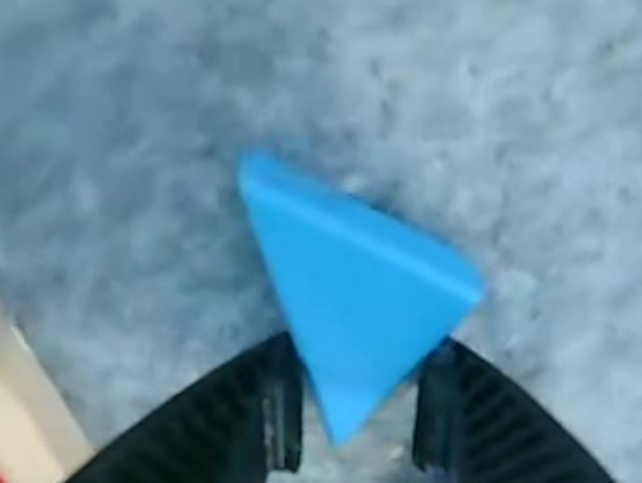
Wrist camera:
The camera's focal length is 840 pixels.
Measured in 3D, the distance from point (523, 352) to point (227, 72) is six centimetres.
Measured in 3D, the distance from point (180, 68) to point (616, 294) is six centimetres.
Measured in 3D, the distance from point (175, 442) to point (126, 128) is four centimetres.
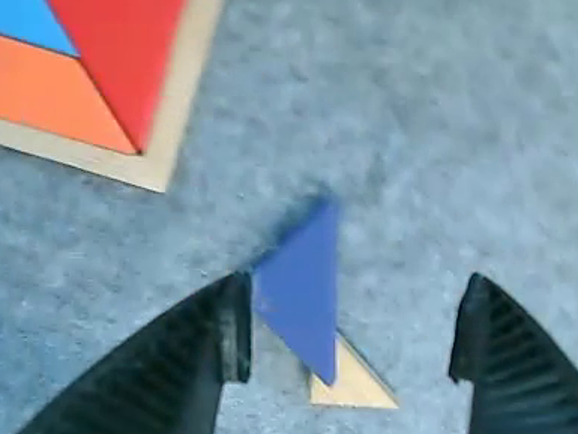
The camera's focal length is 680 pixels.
Measured in 3D, the distance from point (359, 176) to point (527, 98) is six centimetres.
Measured in 3D, the distance from point (499, 218) to point (295, 168) is seven centimetres.
Measured in 3D, the distance from point (569, 244) to point (11, 137) is nineteen centimetres.
